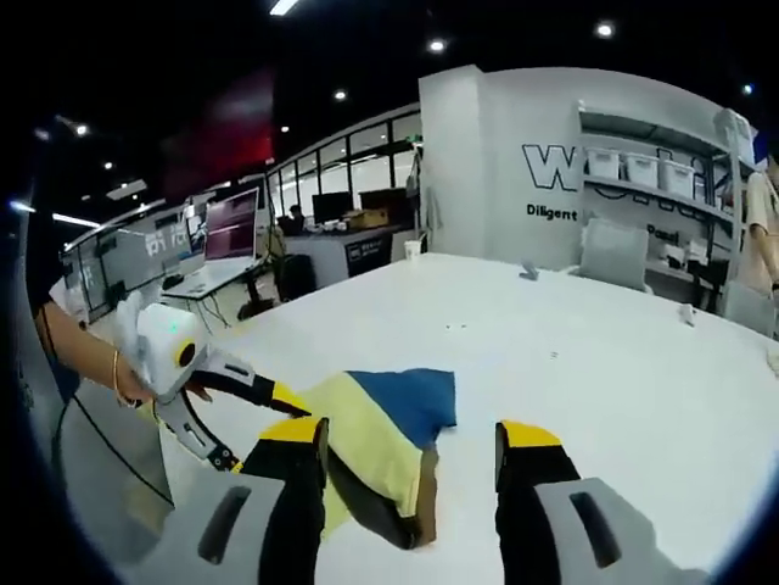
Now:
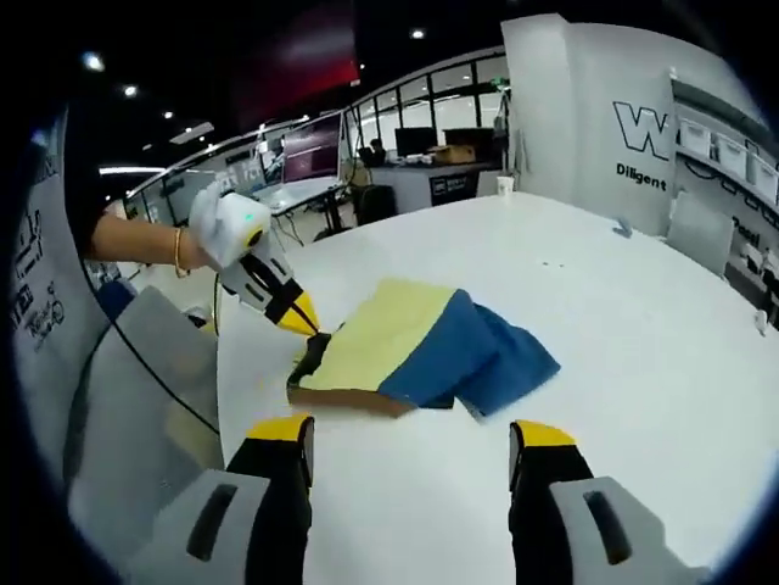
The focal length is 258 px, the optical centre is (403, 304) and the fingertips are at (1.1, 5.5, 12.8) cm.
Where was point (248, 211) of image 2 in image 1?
[173, 321]
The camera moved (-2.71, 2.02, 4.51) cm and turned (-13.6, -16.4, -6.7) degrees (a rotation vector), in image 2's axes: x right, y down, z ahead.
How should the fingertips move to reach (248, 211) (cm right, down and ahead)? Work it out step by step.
Same point in image 1: (173, 321)
Lens distortion: too large to triangulate
Estimated depth: about 20.0 cm
Right of the camera: about -14.7 cm
Down from the camera: about -8.8 cm
Offset = (right, down, depth) - fingertips = (-14.7, -8.8, 20.0) - (1.1, 5.5, 12.8) = (-15.8, -14.3, 7.2) cm
Is that point where the fingertips would close? no
